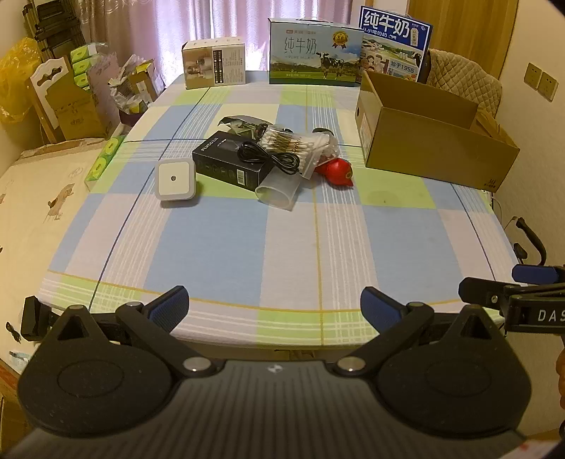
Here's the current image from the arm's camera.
Q: what is the distance from camera to the beige box located at (214,62) minus the distance to the black box located at (231,161)
(Unit: cm) Reply in plain English.
A: That's about 24 cm.
Q: what is the distance from camera to the green milk box located at (314,53) minus the distance to the white square night light located at (175,180)
(Unit: cm) Reply in plain English.
A: That's about 27 cm.
Q: what is the distance from camera to the blue milk box located at (396,39) minus the distance to the table located at (247,247)
(Unit: cm) Reply in plain English.
A: That's about 24 cm.
Q: what is the distance from camera to the spot at pixel (71,109) minus the distance to the red toy located at (337,171)
(Unit: cm) Reply in plain English.
A: That's about 49 cm.
